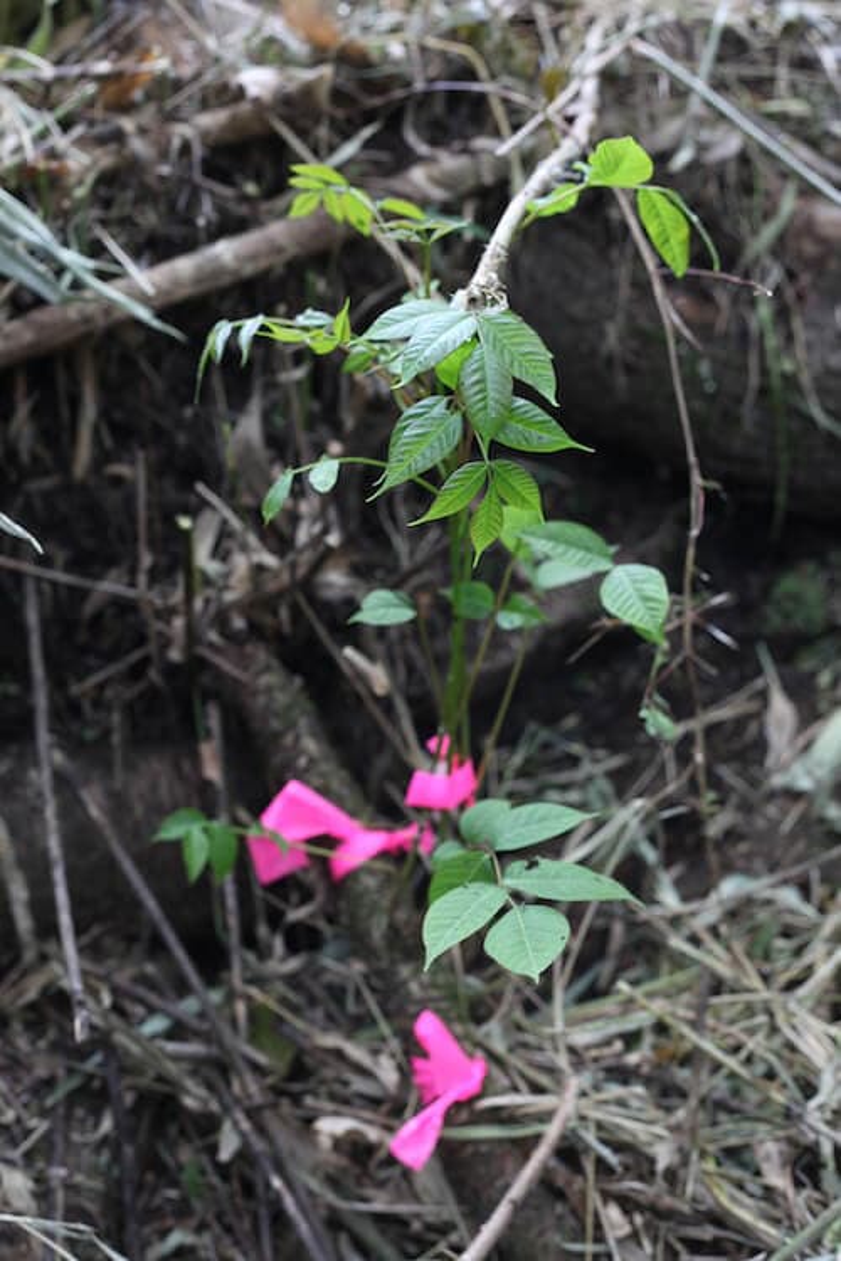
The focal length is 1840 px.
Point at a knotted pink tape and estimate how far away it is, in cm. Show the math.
Position in the image: (352, 834)
Endpoints: (251, 854), (475, 782)
Span in pixels = √((475 − 251)² + (854 − 782)²) = 235 px
Actual span ≈ 13.9 cm
Distance = focal length × actual span ÷ span in pixels = 1840 × 13.9 ÷ 235 = 108.8 cm
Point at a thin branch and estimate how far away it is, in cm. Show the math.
Position in the image: (692, 473)
Endpoints: (626, 195), (712, 866)
Span in pixels = √((712 − 626)² + (866 − 195)²) = 676 px
Actual span ≈ 36.1 cm
Distance = focal length × actual span ÷ span in pixels = 1840 × 36.1 ÷ 676 = 98.3 cm
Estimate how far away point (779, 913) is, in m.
1.178
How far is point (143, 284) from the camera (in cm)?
114.4
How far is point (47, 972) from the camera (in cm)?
112.4
